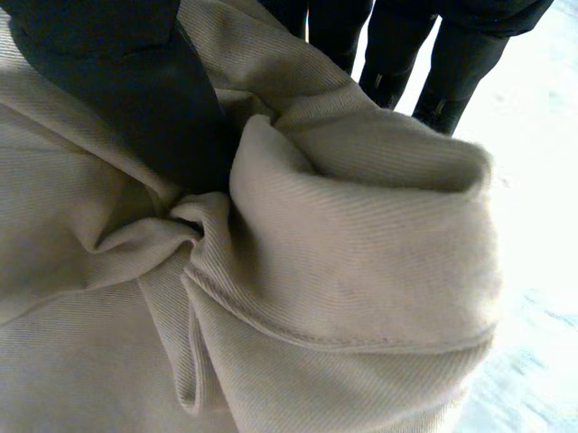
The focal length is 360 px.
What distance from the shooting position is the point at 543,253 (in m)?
0.568

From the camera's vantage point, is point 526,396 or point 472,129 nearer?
point 526,396

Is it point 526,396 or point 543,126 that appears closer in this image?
point 526,396

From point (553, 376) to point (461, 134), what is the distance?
0.398 metres

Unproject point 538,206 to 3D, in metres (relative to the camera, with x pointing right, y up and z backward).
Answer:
(0.430, 0.013, -0.599)

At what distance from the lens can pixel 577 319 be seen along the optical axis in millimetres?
535

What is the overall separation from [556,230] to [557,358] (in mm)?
206

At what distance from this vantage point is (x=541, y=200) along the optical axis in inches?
23.78

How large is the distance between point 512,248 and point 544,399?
0.214m

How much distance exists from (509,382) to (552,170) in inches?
15.00

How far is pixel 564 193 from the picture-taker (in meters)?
0.617

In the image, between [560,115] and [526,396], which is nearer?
[526,396]

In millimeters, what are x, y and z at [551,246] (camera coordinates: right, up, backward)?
(433, -54, -574)

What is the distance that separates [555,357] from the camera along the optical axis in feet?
1.669

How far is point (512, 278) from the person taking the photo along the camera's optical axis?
1.784 ft

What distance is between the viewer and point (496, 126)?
2.121 ft

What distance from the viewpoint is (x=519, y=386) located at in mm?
486
